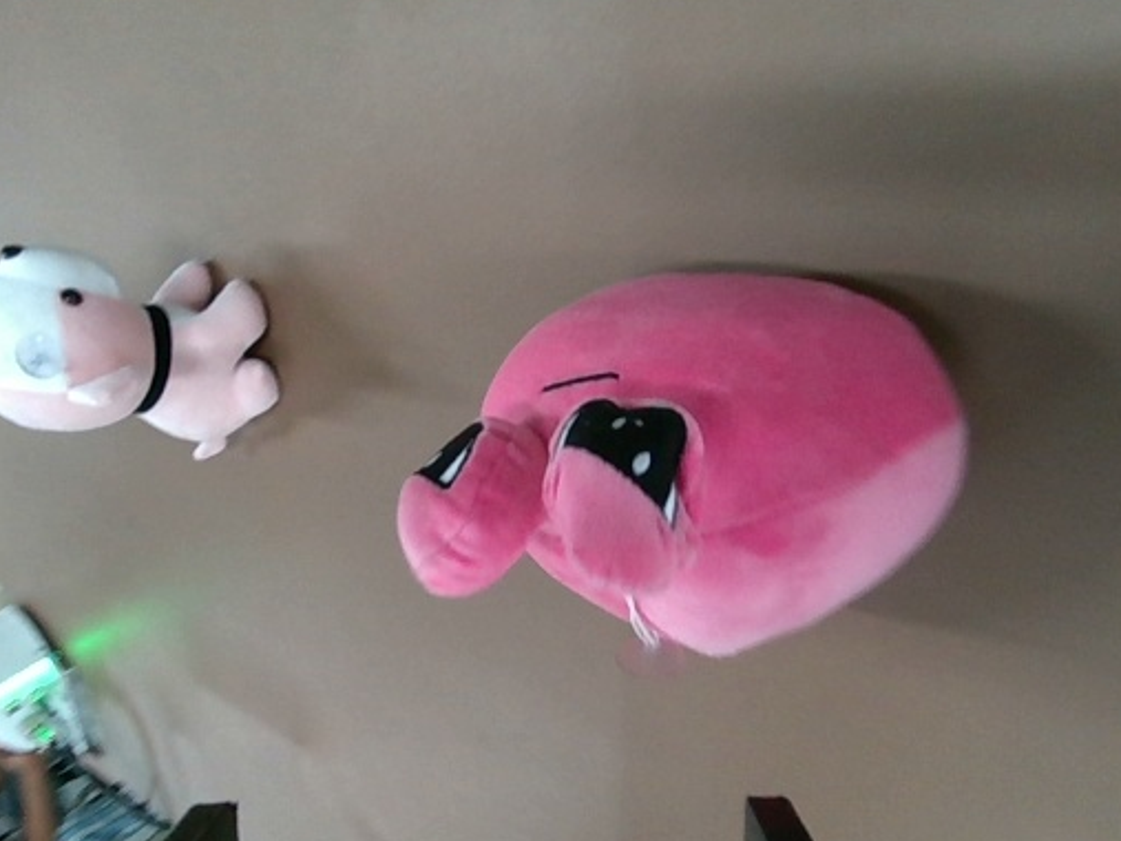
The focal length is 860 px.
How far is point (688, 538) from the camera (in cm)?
24.3
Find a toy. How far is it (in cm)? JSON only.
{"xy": [717, 452], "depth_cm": 24.7}
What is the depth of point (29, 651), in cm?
113.9
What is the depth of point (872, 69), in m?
0.313
